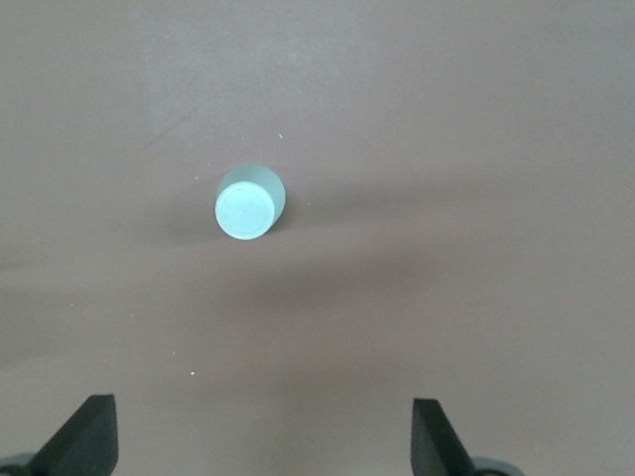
What distance is there between the point at (629, 86) and the sage green cup at (249, 201)? Give it in cm. Round it. Digits only.
43
From this vantage point, how far off is the point at (336, 105)? Give it in cm. Round it. Digits only.
54
Which sits closer to the camera, the sage green cup at (249, 201) or the point at (236, 472), in this frame?
sage green cup at (249, 201)
From this vantage point, how far off is the point at (629, 86)? Give it in cm. Round it. Digits only.
55
Give me the depth of the point at (394, 135). Give it in cm. Round it. Digits only.
55
distance camera the point at (143, 202)
Give it in cm. Round it. Digits only.
55
